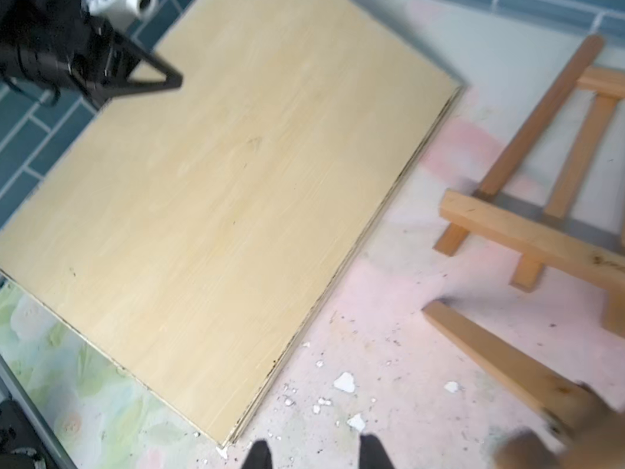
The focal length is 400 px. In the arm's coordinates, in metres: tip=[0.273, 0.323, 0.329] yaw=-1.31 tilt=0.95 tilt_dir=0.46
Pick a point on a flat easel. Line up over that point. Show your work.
Flat easel: pixel (555, 241)
Where the gripper would land: (401, 443)
Error right in the picture ≈ 0.151 m
Error up in the picture ≈ 0.149 m
Picture right, in the arm's axes = (cos(yaw), sin(yaw)) = (cos(-1.31), sin(-1.31)) = (0.258, -0.966)
Picture up, in the arm's axes = (-sin(yaw), cos(yaw)) = (0.966, 0.258)
Move = error right × picture right + error up × picture up = 0.151 × (0.258, -0.966) + 0.149 × (0.966, 0.258) = (0.183, -0.107) m
Goal = tip + move = (0.273, 0.323) + (0.183, -0.107) = (0.456, 0.216) m
Length of the move = √(0.183² + (-0.107)²) = 0.212 m
Lined up already (within 0.02 m)? 0.212 ≥ 0.02, so no
